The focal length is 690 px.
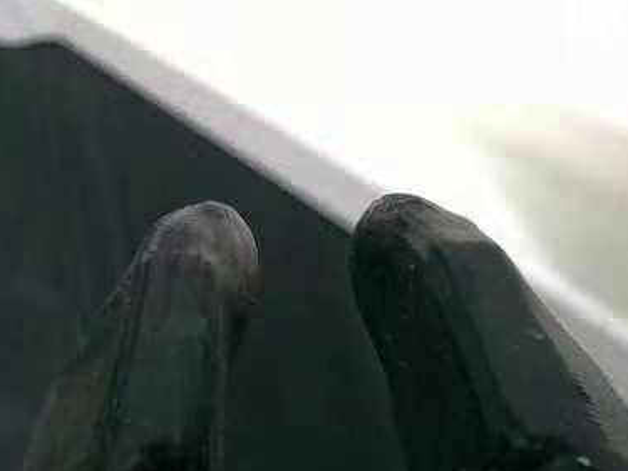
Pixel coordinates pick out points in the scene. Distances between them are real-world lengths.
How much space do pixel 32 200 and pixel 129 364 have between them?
190 mm

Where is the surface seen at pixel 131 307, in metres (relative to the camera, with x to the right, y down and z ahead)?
(-0.019, 0.007, 0.069)

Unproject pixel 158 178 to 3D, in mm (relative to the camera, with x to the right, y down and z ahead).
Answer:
(-52, -19, 223)

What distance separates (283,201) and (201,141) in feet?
0.142

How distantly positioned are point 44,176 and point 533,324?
20.8 centimetres

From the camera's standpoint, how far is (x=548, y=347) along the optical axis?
0.067m

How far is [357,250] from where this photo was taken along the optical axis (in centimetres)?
9.8

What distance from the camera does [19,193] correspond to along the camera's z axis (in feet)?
0.773

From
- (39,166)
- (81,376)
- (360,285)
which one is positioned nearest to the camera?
(81,376)

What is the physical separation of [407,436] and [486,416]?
0.75 inches

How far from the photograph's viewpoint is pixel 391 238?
0.085 meters

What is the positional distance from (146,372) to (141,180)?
171 mm

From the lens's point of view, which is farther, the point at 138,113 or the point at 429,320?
the point at 138,113

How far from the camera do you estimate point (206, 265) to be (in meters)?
0.076

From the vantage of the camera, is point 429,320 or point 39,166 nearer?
point 429,320

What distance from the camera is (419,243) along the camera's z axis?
7.9 centimetres

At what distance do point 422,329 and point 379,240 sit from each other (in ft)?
0.055

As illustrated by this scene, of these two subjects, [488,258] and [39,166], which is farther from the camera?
[39,166]

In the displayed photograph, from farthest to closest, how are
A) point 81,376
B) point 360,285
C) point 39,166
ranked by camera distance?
point 39,166
point 360,285
point 81,376

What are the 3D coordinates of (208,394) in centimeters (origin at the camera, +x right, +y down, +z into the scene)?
(-1.0, 1.4, 6.2)

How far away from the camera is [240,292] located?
0.277ft

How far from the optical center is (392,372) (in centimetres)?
8.7

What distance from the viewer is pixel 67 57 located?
0.271m
